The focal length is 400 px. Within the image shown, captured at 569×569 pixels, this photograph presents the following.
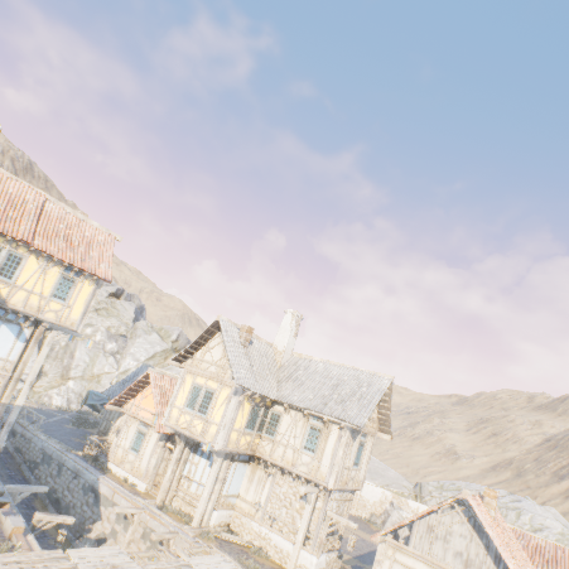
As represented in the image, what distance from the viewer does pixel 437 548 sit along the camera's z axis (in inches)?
606

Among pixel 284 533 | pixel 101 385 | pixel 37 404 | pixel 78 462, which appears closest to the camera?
pixel 284 533

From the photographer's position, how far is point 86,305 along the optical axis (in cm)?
2098

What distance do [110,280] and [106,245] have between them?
264 cm

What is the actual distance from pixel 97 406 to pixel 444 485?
31468mm

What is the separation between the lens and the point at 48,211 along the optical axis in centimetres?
2109

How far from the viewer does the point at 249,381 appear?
1938cm

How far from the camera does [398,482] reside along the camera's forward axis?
38.2 meters

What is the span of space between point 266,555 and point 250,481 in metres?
3.57

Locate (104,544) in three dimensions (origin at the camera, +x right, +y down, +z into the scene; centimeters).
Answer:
(-889, 1288, 1922)

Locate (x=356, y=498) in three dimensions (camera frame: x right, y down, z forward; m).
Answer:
(6.43, 19.35, 35.06)

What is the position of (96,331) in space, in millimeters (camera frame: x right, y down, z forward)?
(-25239, 6539, 54019)

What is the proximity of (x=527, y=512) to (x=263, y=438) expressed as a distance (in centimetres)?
2734

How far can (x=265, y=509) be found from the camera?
19.7 meters

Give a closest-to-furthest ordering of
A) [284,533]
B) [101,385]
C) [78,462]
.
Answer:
[284,533] → [78,462] → [101,385]

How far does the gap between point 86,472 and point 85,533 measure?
2.98m

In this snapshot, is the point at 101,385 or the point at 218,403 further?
the point at 101,385

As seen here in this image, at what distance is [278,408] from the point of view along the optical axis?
21.1 metres

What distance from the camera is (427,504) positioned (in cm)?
3355

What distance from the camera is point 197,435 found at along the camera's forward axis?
19146 mm

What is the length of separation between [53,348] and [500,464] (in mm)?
81324

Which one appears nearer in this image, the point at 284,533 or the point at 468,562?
the point at 468,562

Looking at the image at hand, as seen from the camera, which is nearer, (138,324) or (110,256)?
(110,256)
